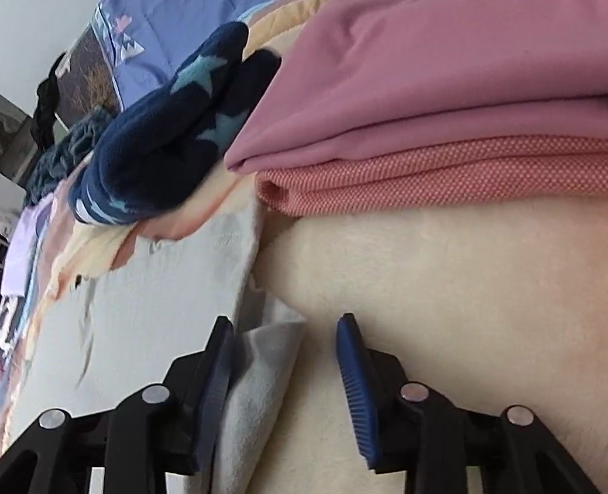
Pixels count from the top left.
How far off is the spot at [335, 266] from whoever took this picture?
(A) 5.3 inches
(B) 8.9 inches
A

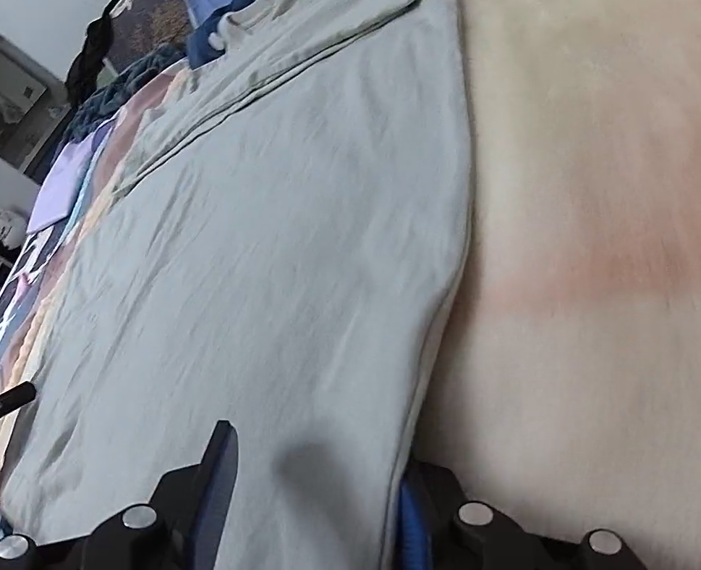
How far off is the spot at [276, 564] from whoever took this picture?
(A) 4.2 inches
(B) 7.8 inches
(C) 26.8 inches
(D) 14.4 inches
A

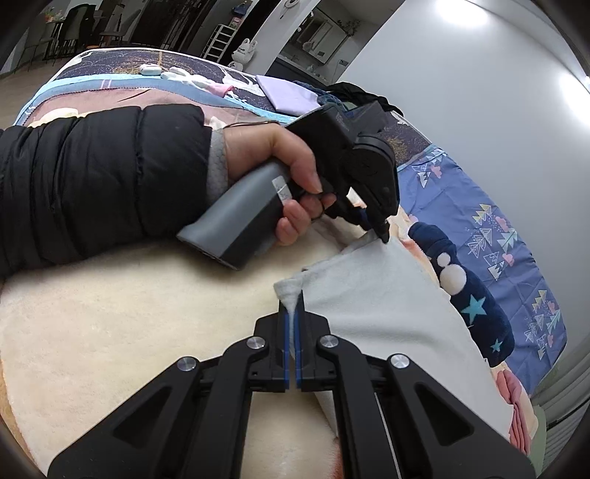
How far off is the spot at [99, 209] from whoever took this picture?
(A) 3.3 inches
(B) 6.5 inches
A

